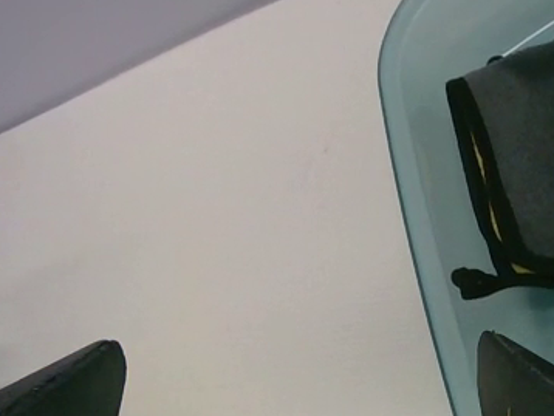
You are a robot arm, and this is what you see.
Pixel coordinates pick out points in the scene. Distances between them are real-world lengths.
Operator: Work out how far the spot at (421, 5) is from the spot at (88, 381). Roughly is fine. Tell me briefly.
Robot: Roughly 342 mm in a straight line.
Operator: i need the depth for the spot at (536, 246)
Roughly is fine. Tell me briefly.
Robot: About 310 mm.
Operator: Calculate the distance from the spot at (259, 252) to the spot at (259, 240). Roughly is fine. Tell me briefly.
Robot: Looks like 11 mm.
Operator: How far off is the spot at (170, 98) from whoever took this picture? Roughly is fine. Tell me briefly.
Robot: About 674 mm from the camera.
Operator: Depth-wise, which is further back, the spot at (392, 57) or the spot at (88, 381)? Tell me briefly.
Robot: The spot at (392, 57), by depth.
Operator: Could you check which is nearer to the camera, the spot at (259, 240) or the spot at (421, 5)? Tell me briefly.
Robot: Closer: the spot at (421, 5)
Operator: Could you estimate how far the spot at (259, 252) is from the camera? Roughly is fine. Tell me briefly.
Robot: 498 mm, roughly.
